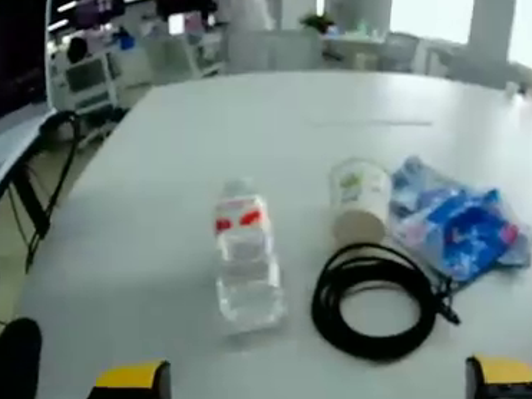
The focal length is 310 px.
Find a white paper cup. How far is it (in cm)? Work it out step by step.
Location: (360, 182)
Edge pixels: (331, 202), (387, 202)
Span in the image = 387 − 331 = 56 px
True span ≈ 5.5 cm
Depth = focal length × true span / span in the image = 310 × 5.5 / 56 = 30.4 cm
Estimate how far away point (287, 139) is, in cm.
51.9
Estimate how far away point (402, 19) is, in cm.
320.1
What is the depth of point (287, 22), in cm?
431.8
